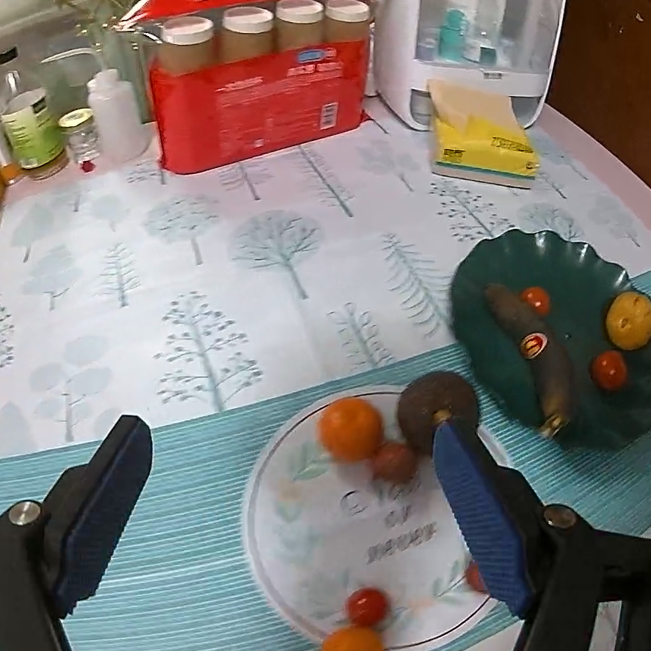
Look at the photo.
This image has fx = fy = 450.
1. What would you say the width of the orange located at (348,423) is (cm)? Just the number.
4.3
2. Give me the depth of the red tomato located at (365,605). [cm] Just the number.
22.4
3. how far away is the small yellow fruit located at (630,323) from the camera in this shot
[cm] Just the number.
32.0
